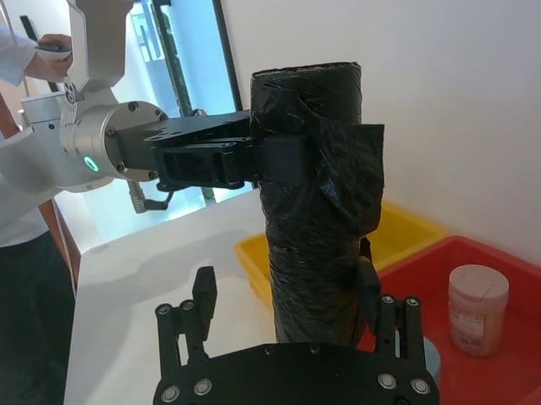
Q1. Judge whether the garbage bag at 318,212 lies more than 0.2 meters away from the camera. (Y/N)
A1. N

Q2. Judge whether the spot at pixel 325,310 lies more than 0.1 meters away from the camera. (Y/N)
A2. Y

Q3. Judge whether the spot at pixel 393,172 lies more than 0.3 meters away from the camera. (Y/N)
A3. Y

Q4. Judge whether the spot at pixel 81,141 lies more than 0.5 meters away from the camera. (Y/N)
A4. N

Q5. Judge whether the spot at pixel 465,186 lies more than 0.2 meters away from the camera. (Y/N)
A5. Y

